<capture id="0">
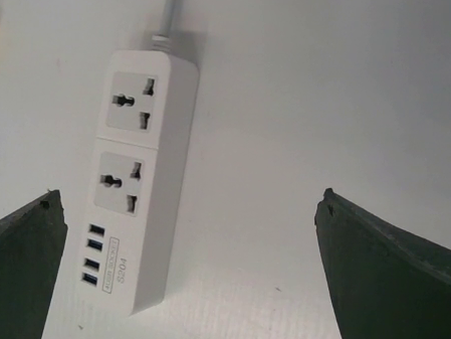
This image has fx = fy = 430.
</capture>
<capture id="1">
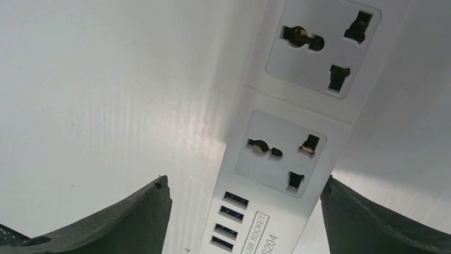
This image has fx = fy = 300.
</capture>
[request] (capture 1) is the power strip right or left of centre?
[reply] Right
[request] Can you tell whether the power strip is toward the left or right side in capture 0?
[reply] Left
